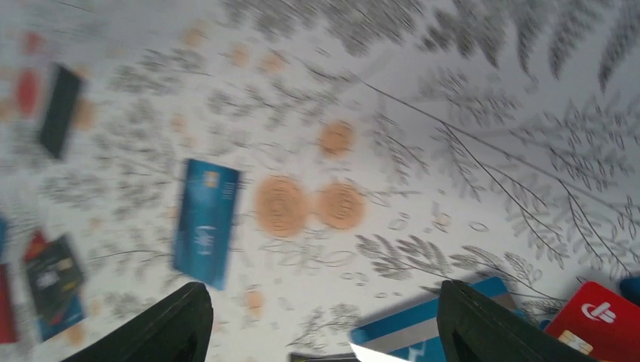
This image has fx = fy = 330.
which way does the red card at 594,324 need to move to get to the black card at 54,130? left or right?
Left.
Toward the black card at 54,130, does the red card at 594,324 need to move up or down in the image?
Up.
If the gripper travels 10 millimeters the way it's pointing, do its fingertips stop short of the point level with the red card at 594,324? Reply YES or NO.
YES.
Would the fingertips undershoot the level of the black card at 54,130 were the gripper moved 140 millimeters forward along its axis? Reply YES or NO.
YES.
